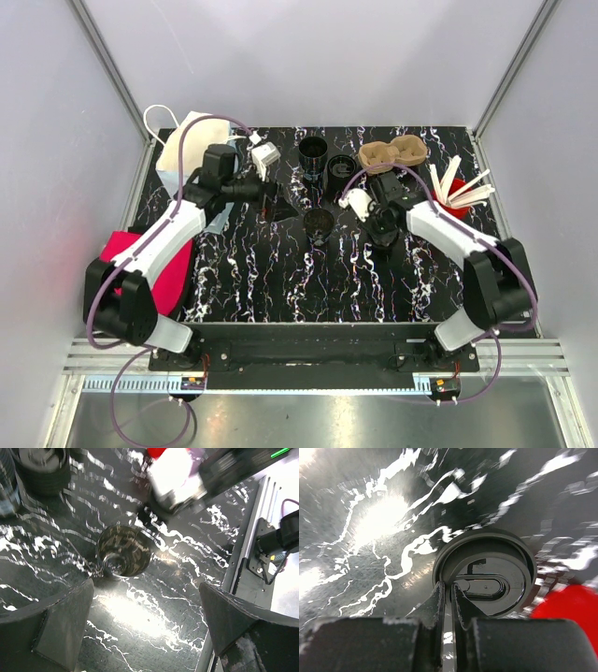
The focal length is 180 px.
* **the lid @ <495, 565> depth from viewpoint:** 13.7 cm.
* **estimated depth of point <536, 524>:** 20.6 cm.
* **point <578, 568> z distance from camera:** 24.3 cm.
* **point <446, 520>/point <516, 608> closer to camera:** Point <516, 608>.
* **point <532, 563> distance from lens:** 14.7 cm.
